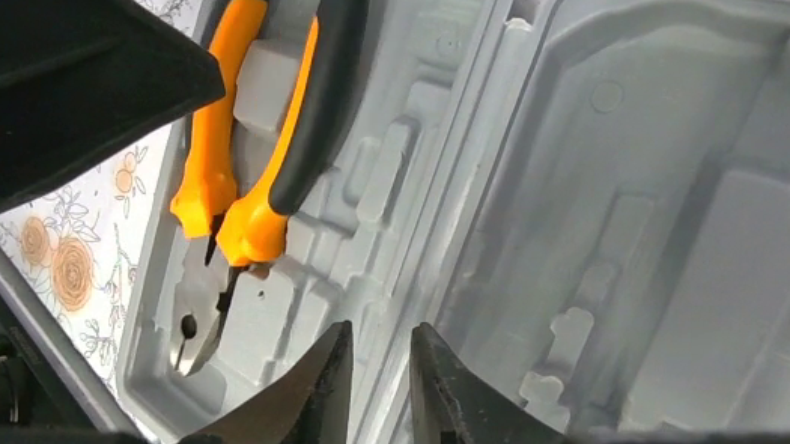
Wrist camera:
**If the gripper's lateral error is its position minus the pliers at (246, 226)'s, with rightward positive in the camera view, is that error positive or negative?**
positive

**A card covers exactly one half of the image, right or left. Which half must it be if the part of the shallow grey plastic tray at (607, 190) is hidden?**
right

